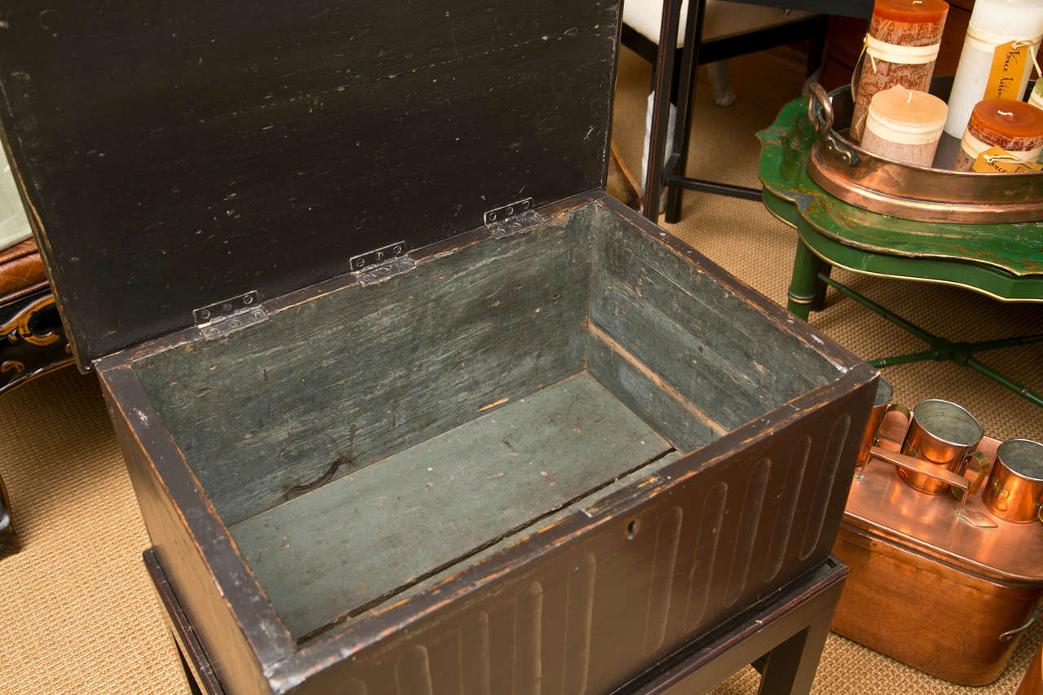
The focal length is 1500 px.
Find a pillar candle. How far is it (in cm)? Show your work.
Pixel: (904, 125)
Opposite edges: (866, 127), (943, 123)
Span in the image = sqrt((943 - 866)^2 + (127 - 123)^2) = 77 px
Real span: about 7.5 cm
Depth = focal length * real span / span in the image = 1500 * 7.5 / 77 = 146.1 cm
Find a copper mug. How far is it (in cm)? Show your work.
Pixel: (939, 442)
Opposite edges: (920, 490), (956, 404)
Span in the image = sqrt((956 - 920)^2 + (490 - 404)^2) = 93 px
Real span: about 8.6 cm
Depth = focal length * real span / span in the image = 1500 * 8.6 / 93 = 138.7 cm
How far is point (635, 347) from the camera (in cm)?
129.5
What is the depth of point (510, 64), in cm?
116.9
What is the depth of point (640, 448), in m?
1.300
